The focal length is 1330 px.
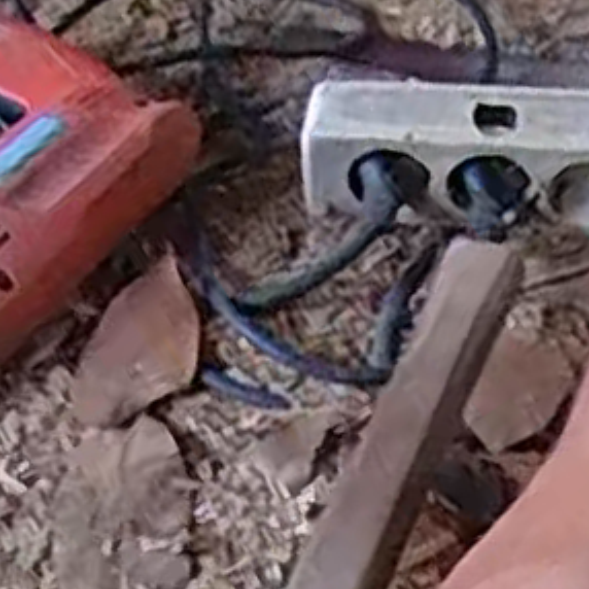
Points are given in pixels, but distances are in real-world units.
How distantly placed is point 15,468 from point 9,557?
41 mm

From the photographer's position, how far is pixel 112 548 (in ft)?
1.650

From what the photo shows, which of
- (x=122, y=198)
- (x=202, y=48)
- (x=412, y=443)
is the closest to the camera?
(x=412, y=443)

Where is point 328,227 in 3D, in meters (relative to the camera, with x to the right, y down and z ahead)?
(0.015, -0.031, 0.621)

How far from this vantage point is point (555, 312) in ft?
1.950

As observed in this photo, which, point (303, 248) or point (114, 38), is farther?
point (114, 38)

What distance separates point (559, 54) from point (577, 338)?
19.7 cm

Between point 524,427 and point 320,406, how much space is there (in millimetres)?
81

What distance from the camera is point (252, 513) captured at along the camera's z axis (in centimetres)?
51.7

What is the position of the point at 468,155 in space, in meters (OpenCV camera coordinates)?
(0.077, -0.062, 0.601)

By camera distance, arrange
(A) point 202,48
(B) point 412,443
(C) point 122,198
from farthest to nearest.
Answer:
(A) point 202,48 > (C) point 122,198 > (B) point 412,443

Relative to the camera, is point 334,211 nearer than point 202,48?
Yes

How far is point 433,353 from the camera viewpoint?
0.518 m

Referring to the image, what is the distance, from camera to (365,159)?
0.599m

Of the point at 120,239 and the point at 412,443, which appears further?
the point at 120,239

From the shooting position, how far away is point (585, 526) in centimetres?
25.4

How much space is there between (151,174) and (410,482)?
0.199 metres

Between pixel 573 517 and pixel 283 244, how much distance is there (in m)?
0.367

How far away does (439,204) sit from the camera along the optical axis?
0.610m

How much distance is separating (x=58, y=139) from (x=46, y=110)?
26 mm

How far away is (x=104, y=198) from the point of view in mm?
577

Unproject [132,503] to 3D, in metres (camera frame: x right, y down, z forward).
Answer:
(-0.063, 0.081, 0.514)

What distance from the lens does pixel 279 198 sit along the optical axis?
63.8 centimetres
